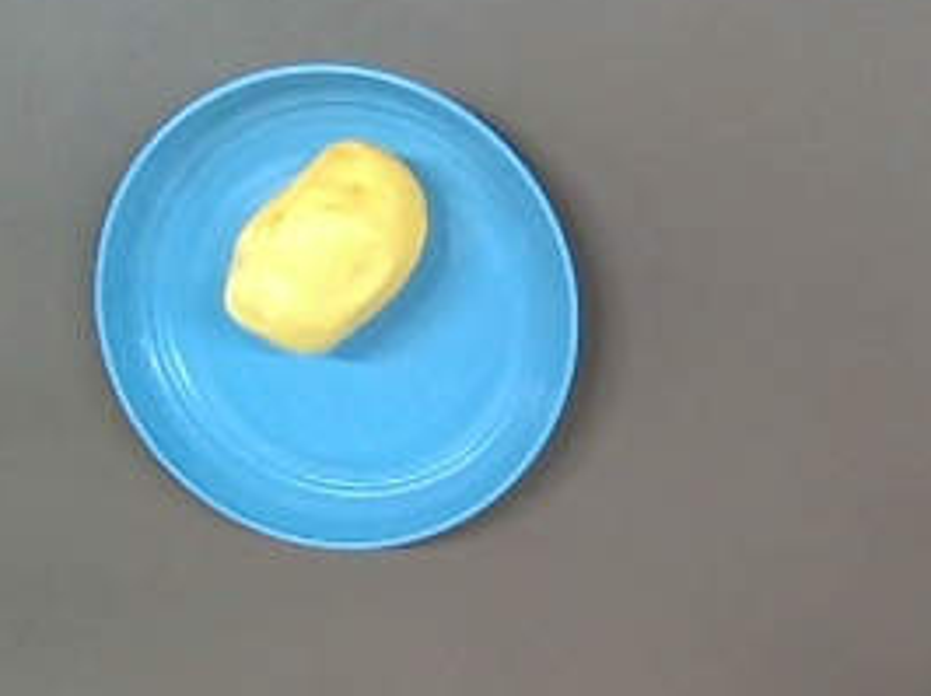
* **the yellow potato at <330, 250> grasp width (cm):** 5.9
* **object width the light-blue plate at <386, 442> (cm):** 20.0
* **approx. length of the yellow potato at <330, 250> (cm):** 8.8
* **distance from the yellow potato at <330, 250> to the light-blue plate at <386, 442> (cm):** 9.7
